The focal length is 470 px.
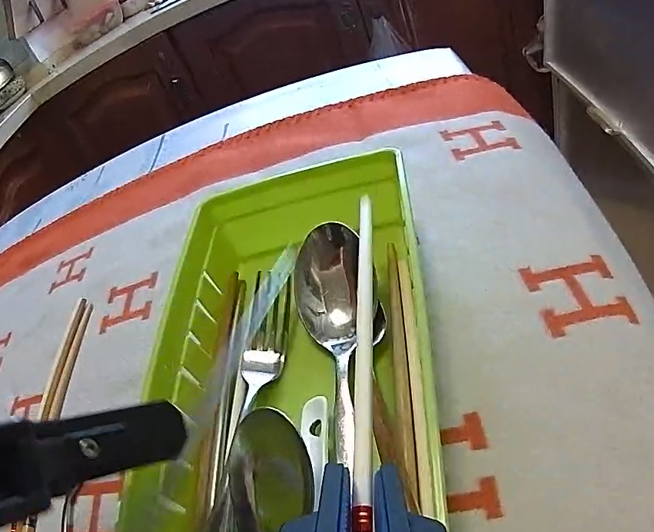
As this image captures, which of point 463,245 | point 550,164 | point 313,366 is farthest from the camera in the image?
point 550,164

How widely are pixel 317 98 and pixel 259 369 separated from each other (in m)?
0.32

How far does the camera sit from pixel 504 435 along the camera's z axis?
0.17 m

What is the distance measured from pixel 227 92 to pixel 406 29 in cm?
38.7

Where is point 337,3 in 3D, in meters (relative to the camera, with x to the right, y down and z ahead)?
(0.012, -0.528, 0.836)

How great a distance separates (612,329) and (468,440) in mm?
84

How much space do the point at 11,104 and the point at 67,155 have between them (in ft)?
0.78

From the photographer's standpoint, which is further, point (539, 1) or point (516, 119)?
point (539, 1)

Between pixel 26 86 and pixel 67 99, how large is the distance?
25.3 cm

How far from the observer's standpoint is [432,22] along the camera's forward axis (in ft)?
2.85

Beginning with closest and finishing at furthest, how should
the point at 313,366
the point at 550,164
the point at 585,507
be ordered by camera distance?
1. the point at 585,507
2. the point at 313,366
3. the point at 550,164

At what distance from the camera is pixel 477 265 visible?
9.11 inches

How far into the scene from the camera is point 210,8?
0.82m

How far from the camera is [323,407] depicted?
0.635ft

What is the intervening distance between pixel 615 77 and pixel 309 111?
52.5 cm

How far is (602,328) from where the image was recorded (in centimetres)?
18.3

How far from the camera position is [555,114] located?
951mm

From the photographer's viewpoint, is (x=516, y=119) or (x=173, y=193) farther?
(x=173, y=193)

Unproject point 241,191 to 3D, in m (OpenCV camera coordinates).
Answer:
(-0.049, -0.044, 0.266)

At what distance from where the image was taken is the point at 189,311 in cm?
22.5

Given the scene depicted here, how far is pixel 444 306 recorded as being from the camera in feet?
0.72

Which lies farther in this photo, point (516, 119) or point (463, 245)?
point (516, 119)

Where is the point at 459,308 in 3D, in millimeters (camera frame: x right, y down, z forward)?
(62, 19, 216)
